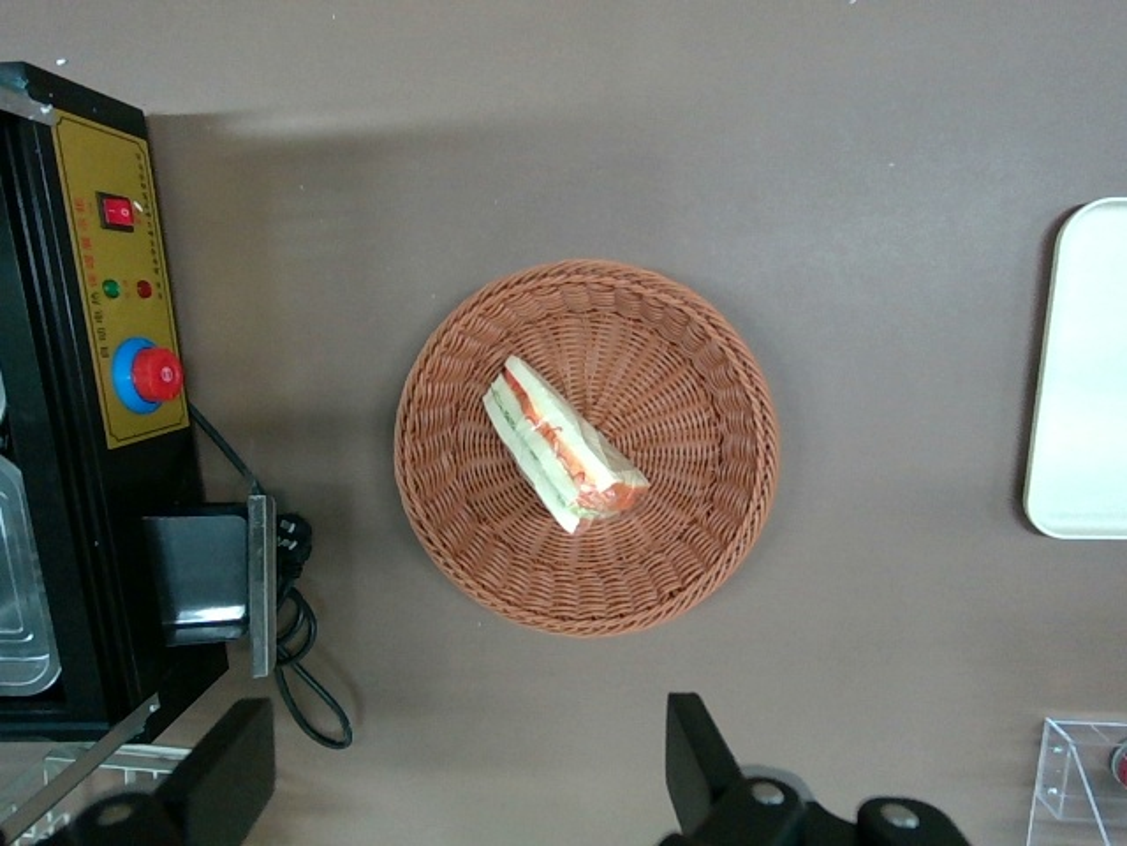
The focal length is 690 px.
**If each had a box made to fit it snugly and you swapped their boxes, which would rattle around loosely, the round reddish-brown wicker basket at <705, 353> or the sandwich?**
the sandwich

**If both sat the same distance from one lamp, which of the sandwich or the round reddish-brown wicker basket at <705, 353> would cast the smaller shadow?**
the sandwich

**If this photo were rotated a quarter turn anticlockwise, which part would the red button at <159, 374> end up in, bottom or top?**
bottom

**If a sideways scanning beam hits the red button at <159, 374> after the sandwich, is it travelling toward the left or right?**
left

